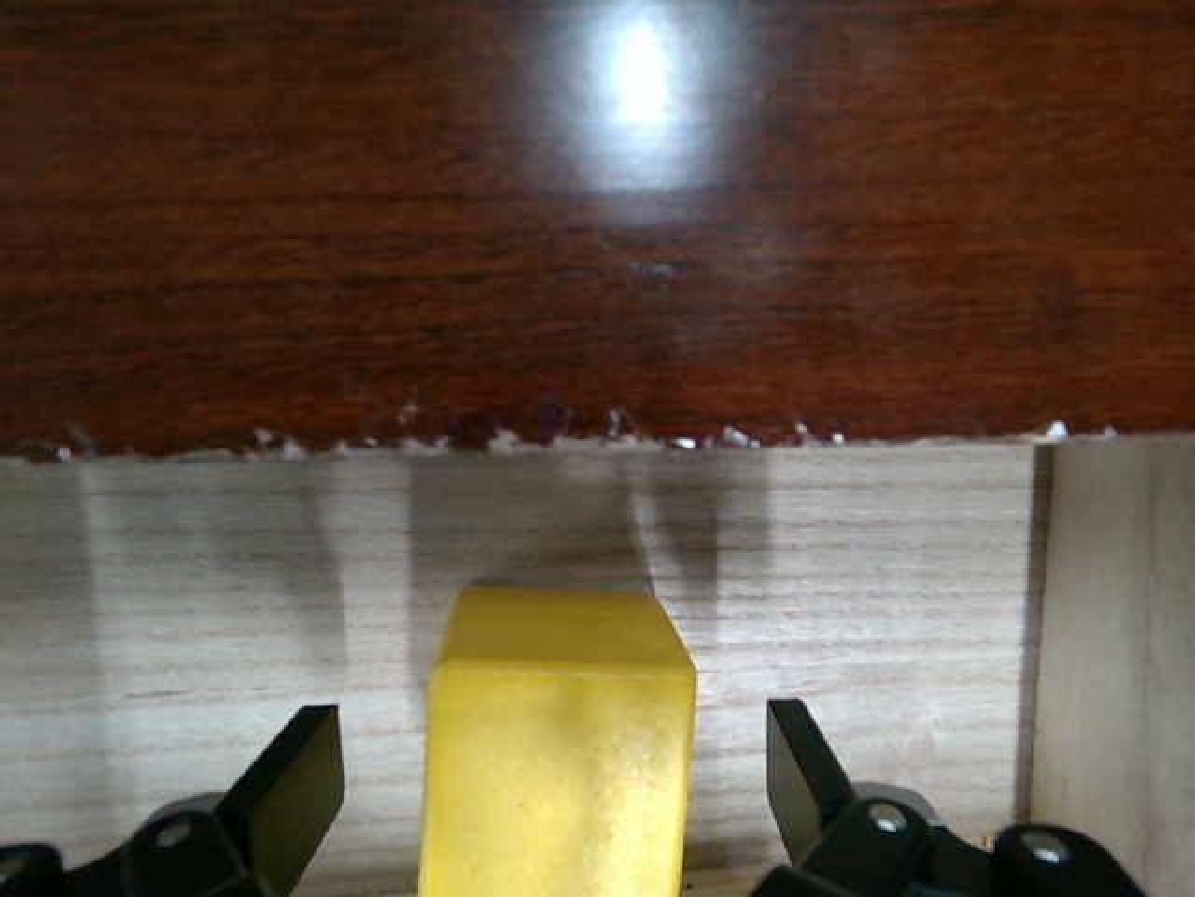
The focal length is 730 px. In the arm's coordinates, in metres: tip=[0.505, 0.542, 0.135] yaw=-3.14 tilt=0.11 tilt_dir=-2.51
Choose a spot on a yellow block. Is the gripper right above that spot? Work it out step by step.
Yellow block: at (562, 690)
Where the gripper would land: (554, 714)
Gap right in the picture ≈ 0.001 m
Gap up in the picture ≈ 0.018 m
Picture right, in the arm's axes = (cos(yaw), sin(yaw)) = (cos(-3.14), sin(-3.14)) = (-1.000, -0.002)
Picture up, in the arm's axes = (-sin(yaw), cos(yaw)) = (0.002, -1.000)
Move = gap right · picture right + gap up · picture up = 0.001 · (-1.000, -0.002) + 0.018 · (0.002, -1.000) = (-0.001, -0.018) m
Target = tip + move = (0.505, 0.542) + (-0.001, -0.018) = (0.504, 0.524) m
Distance to move = √((-0.001)² + (-0.018)²) = 0.018 m
Lined up (within 0.02 m)? 0.018 < 0.02, so yes
